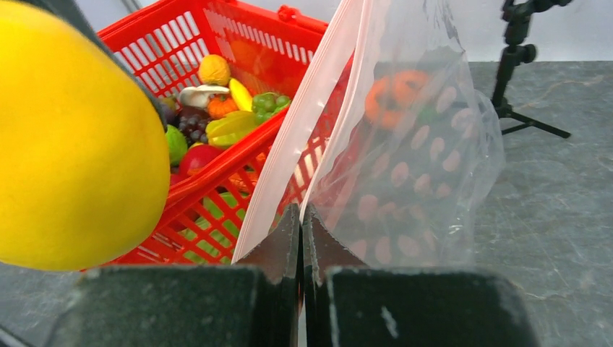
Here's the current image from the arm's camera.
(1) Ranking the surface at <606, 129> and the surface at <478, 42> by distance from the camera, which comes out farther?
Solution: surface at <478, 42>
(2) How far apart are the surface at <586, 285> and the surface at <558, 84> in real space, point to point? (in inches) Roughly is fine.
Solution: 14
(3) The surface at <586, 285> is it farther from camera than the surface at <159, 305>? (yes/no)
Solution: yes
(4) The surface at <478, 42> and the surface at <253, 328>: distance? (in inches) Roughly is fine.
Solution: 28
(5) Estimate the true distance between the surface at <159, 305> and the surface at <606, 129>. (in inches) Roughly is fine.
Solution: 24
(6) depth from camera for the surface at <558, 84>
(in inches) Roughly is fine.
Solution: 20
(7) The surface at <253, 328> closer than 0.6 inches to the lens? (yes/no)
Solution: no
